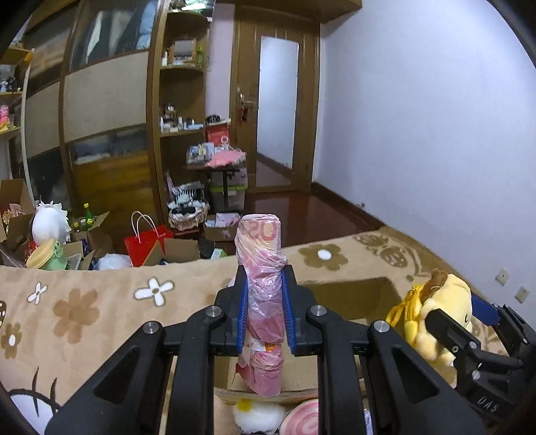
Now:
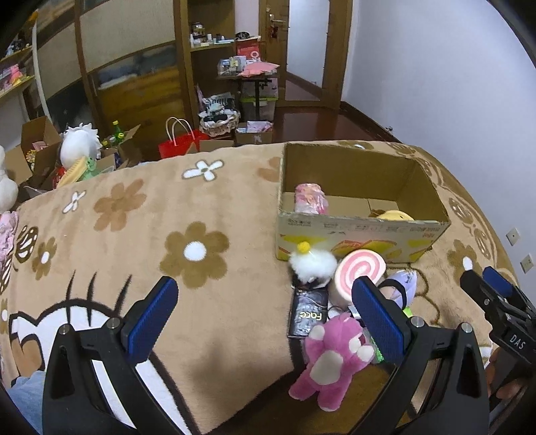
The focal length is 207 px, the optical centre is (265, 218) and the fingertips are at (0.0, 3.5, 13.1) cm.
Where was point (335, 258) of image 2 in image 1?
[284, 408]
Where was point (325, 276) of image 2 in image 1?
[268, 430]
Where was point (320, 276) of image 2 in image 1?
[264, 431]
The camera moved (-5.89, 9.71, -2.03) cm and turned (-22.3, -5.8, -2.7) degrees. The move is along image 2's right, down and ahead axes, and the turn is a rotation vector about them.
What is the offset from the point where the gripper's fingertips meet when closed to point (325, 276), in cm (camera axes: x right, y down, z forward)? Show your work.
In image 1: (268, 430)
Lens distortion: too large to triangulate
Estimated depth: about 23.5 cm
Right of the camera: about 7.2 cm
Down from the camera: about 7.0 cm
From the fingertips = (right, down, depth) - fingertips = (7.2, 7.0, 23.5) - (0.0, 3.5, 13.1) = (7.2, 3.5, 10.4) cm
Between the fingers? no
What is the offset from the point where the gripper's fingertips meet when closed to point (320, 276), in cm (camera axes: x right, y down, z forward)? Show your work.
In image 1: (264, 431)
Lens distortion: too large to triangulate
Estimated depth: about 23.7 cm
Right of the camera: about 6.6 cm
Down from the camera: about 7.1 cm
From the fingertips = (right, down, depth) - fingertips = (6.6, 7.1, 23.7) - (0.0, 3.5, 13.1) = (6.6, 3.6, 10.6) cm
Between the fingers? no
